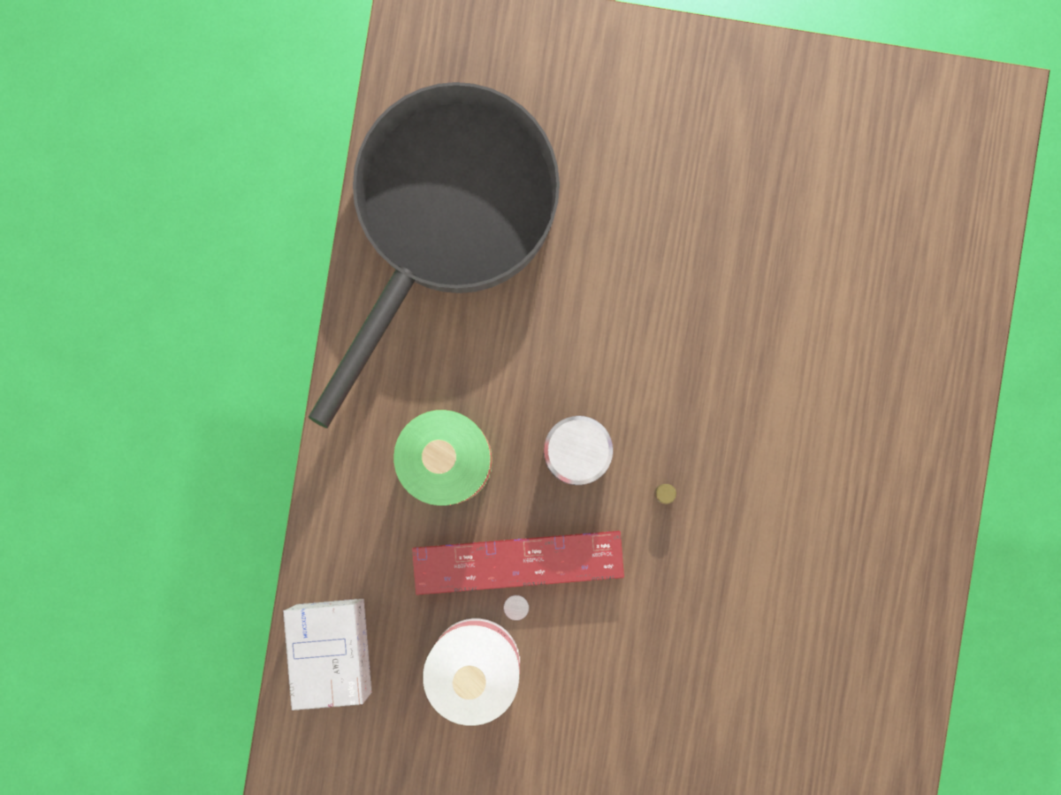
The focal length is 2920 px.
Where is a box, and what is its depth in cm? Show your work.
Pixel: (327, 654)
Edge pixels: (323, 603), (332, 706)
Apparent size = √((332 - 323)² + (706 - 603)²) = 103 px
Actual size ≈ 9.8 cm
Depth = focal length · actual size / apparent size = 2920 · 9.8 / 103 = 277.8 cm
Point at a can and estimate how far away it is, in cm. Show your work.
Pixel: (577, 450)
Edge pixels: (544, 450), (612, 450)
Apparent size = 612 - 544 = 68 px
Actual size ≈ 6.5 cm
Depth = focal length · actual size / apparent size = 2920 · 6.5 / 68 = 279.1 cm
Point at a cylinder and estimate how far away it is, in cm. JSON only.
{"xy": [665, 494], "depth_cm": 287.7}
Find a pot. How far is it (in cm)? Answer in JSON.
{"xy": [446, 203], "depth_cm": 293.4}
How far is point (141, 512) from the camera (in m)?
3.735
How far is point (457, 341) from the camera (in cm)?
293.4
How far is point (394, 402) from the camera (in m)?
2.932
